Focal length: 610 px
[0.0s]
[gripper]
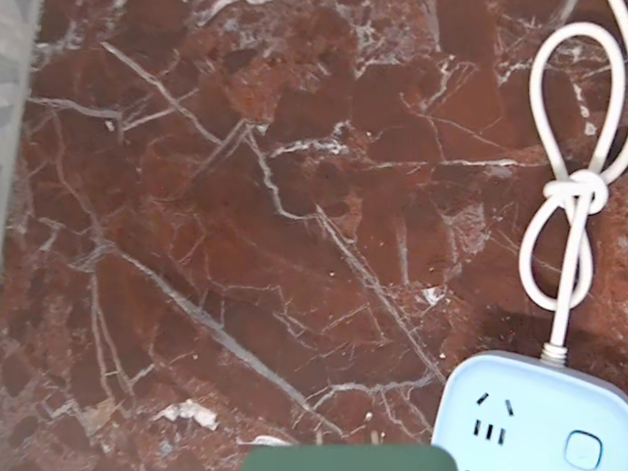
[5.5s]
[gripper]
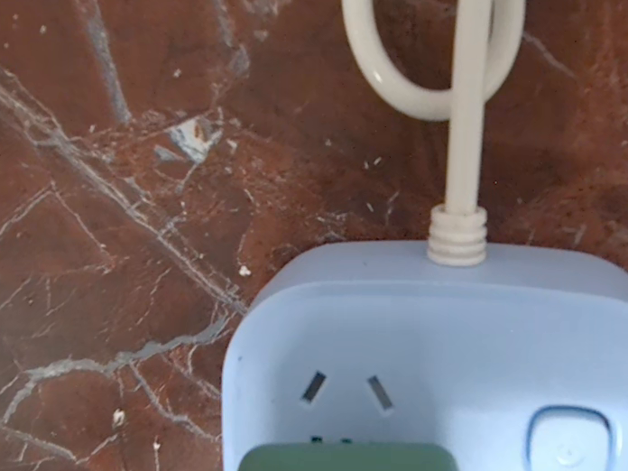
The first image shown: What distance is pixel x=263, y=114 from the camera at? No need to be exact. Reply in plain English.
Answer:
The camera's distance to pixel x=263, y=114 comes out to 42 centimeters.
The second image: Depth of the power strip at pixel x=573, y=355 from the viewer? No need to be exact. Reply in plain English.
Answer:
The camera sees the power strip at pixel x=573, y=355 at a depth of 11 centimeters.
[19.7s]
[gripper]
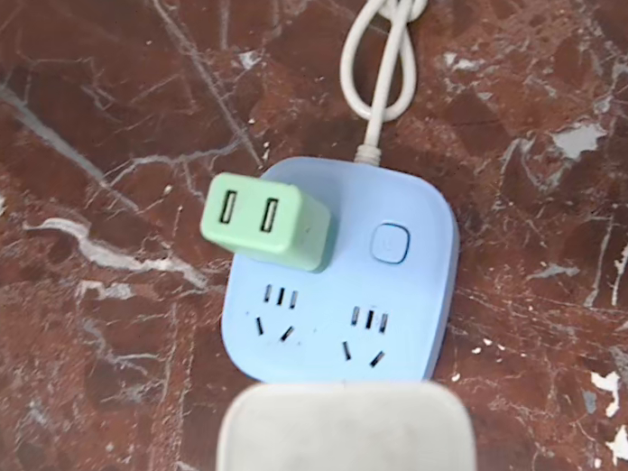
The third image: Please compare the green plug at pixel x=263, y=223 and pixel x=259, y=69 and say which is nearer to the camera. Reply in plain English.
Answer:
Out of the green plug at pixel x=263, y=223 and pixel x=259, y=69, closest to the camera is the green plug at pixel x=263, y=223.
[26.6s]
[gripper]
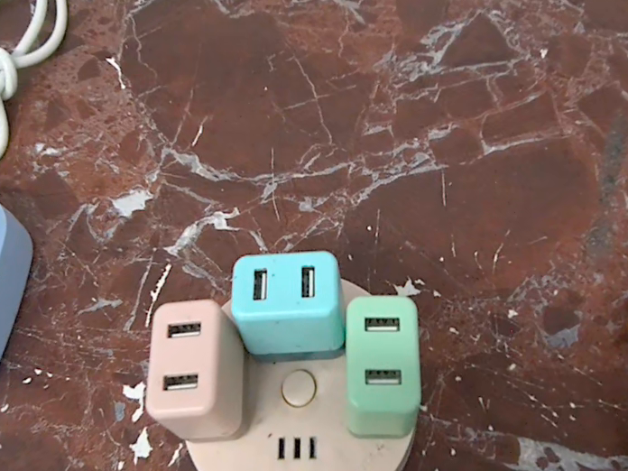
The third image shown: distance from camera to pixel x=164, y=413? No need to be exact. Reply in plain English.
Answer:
From where the picture was taken, pixel x=164, y=413 is about 32 centimeters away.
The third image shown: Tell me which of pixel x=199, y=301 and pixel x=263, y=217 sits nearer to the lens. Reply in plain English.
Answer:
Of pixel x=263, y=217 and pixel x=199, y=301, the one nearer the lens is pixel x=263, y=217.
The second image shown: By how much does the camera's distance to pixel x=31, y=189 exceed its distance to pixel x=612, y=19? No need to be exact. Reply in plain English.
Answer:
The distance from the camera to pixel x=31, y=189 exceeds that to pixel x=612, y=19 by 4 centimeters.
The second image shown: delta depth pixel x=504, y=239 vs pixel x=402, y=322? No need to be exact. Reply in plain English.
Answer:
The distance from the camera to pixel x=504, y=239 minus the distance to pixel x=402, y=322 comes out to 2 centimeters.
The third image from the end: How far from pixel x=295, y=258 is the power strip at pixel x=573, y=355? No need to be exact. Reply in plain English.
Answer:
The distance from the power strip at pixel x=573, y=355 to pixel x=295, y=258 is 6 centimeters.
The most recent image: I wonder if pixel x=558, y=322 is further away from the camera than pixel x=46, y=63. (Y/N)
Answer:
N
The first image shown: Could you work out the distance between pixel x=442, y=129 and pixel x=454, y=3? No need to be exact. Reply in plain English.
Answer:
The distance separating pixel x=442, y=129 and pixel x=454, y=3 is roughly 7 centimeters.
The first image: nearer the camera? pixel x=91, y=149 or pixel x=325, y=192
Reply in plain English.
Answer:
Out of pixel x=91, y=149 and pixel x=325, y=192, closest to the camera is pixel x=325, y=192.
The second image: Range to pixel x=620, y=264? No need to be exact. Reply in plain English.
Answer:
Looking through the camera, pixel x=620, y=264 is about 14 centimeters away.
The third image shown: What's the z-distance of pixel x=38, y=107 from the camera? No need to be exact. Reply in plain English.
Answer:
The picture puts pixel x=38, y=107 at a depth of 38 centimeters.
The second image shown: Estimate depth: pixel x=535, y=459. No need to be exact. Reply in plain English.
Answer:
The depth of pixel x=535, y=459 is 12 centimeters.
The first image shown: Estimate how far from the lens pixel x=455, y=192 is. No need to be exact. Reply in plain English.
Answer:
Measured from the camera, pixel x=455, y=192 is 35 centimeters away.
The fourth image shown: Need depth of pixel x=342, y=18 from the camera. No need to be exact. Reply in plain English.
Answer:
Pixel x=342, y=18 is at a depth of 39 centimeters.
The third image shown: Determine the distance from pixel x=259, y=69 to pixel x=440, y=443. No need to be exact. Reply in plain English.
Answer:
Pixel x=440, y=443 lies at a distance from pixel x=259, y=69 of about 28 centimeters.
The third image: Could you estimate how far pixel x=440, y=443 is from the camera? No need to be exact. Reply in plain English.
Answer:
From the lens, pixel x=440, y=443 is about 7 centimeters away.
